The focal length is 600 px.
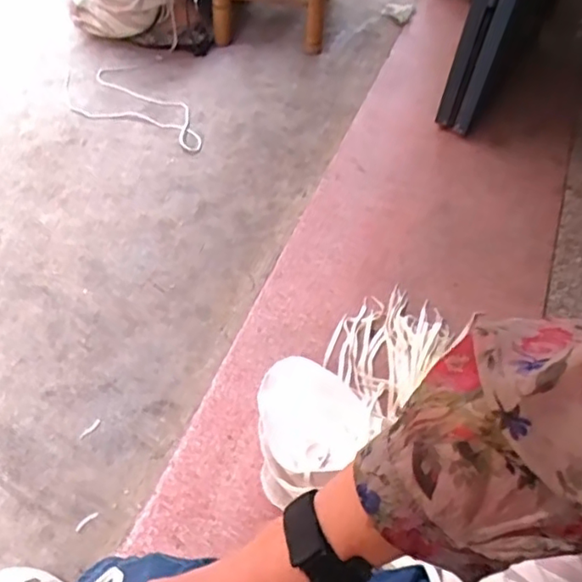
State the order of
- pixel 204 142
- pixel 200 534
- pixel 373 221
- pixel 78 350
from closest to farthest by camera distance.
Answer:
pixel 200 534 → pixel 78 350 → pixel 373 221 → pixel 204 142

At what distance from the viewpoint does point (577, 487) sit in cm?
27.2

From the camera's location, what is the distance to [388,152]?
4.633 feet

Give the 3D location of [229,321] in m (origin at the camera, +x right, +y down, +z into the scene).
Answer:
(-0.114, 0.056, 1.117)

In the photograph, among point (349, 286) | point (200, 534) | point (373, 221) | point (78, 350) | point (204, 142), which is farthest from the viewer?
point (204, 142)

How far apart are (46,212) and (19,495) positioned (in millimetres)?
617

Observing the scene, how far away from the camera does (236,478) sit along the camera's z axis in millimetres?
907

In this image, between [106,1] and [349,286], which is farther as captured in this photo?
[106,1]

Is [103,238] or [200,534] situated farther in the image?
[103,238]

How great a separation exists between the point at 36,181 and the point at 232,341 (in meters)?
0.625

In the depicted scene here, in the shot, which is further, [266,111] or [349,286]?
[266,111]

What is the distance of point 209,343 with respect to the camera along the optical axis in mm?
1079

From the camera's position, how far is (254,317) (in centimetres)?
109.4

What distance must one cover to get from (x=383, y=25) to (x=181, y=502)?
1530 millimetres

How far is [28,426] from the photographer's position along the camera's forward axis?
966mm

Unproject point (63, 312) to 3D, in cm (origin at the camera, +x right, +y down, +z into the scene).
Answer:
(-42.2, 4.0, 111.2)

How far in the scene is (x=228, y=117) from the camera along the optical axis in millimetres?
1480

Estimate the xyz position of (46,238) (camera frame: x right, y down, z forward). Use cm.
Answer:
(-49.9, -10.6, 122.4)

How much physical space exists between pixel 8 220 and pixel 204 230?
0.417m

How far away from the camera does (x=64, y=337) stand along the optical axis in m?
1.078

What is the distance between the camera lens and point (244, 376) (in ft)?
3.352

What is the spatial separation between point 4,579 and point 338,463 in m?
0.468

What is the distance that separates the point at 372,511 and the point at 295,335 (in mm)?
764
